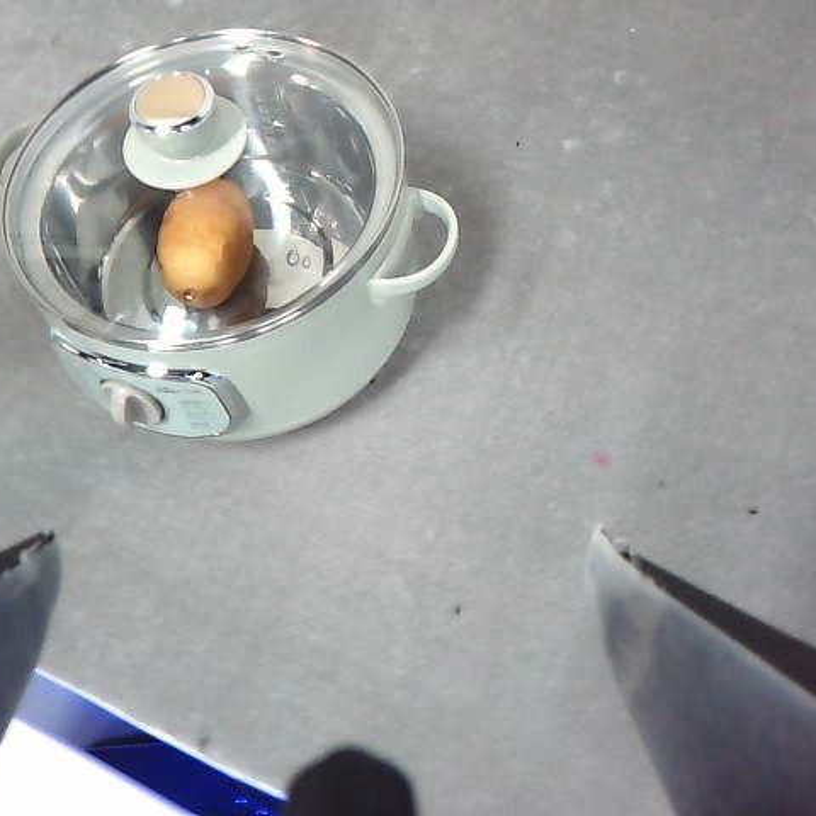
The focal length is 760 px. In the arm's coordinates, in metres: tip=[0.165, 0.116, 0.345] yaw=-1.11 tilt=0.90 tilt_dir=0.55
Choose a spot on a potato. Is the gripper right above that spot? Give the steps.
Potato: pixel (208, 228)
Where the gripper would land: (397, 755)
Error right in the image: about -0.104 m
Error up in the image: about 0.279 m
Image right, in the arm's axes = (cos(yaw), sin(yaw)) = (cos(-1.11), sin(-1.11)) = (0.445, -0.896)
Image up, in the arm's axes = (-sin(yaw), cos(yaw)) = (0.896, 0.445)
Move = error right * image right + error up * image up = -0.104 * (0.445, -0.896) + 0.279 * (0.896, 0.445) = (0.204, 0.217) m
Target = tip + move = (0.165, 0.116) + (0.204, 0.217) = (0.369, 0.333) m
Length of the move = sqrt(0.204^2 + 0.217^2) = 0.298 m
Lined up (within 0.02 m)? 0.298 >= 0.02, so no
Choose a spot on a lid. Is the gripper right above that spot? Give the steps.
Lid: pixel (317, 170)
Where the gripper would land: (397, 755)
Error right in the image: about -0.043 m
Error up in the image: about 0.352 m
Image right, in the arm's axes = (cos(yaw), sin(yaw)) = (cos(-1.11), sin(-1.11)) = (0.445, -0.896)
Image up, in the arm's axes = (-sin(yaw), cos(yaw)) = (0.896, 0.445)
Move = error right * image right + error up * image up = -0.043 * (0.445, -0.896) + 0.352 * (0.896, 0.445) = (0.296, 0.195) m
Target = tip + move = (0.165, 0.116) + (0.296, 0.195) = (0.461, 0.311) m
Length of the move = sqrt(0.296^2 + 0.195^2) = 0.354 m
Lined up (within 0.02 m)? 0.354 >= 0.02, so no
